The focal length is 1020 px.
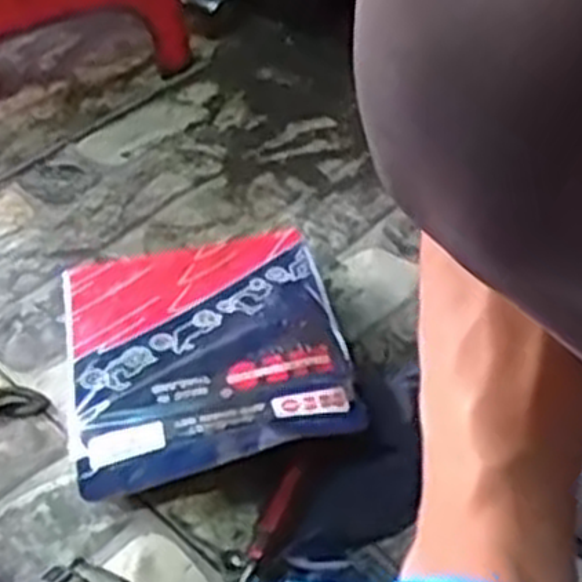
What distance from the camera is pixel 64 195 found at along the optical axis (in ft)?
2.558

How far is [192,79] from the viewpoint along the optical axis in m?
0.894

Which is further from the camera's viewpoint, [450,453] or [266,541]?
[266,541]

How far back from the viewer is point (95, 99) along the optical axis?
0.875m

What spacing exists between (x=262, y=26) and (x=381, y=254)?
0.318 metres

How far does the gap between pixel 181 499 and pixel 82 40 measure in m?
0.545

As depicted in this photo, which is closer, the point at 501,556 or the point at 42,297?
the point at 501,556

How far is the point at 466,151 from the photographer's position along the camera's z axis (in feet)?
0.700

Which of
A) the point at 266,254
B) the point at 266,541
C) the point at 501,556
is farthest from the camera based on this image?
the point at 266,254

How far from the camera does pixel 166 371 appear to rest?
0.587 m

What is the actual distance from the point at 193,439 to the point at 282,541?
6.9 centimetres

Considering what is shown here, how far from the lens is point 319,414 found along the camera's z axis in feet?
1.771

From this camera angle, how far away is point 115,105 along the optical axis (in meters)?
0.866

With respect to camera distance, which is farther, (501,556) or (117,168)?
(117,168)

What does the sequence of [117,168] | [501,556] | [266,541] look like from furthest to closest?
[117,168] → [266,541] → [501,556]

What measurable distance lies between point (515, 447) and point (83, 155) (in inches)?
21.87

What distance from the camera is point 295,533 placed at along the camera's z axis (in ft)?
1.727

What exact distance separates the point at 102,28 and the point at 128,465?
0.564 m

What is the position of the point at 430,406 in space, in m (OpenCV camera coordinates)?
(0.050, 0.042, 0.376)

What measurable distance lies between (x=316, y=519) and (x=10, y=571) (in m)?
0.164

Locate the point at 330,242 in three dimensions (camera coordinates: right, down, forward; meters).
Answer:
(0.027, -0.034, 0.720)

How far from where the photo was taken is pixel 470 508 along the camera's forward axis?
13.31 inches

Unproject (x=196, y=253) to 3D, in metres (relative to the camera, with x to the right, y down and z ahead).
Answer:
(-0.064, -0.025, 0.684)
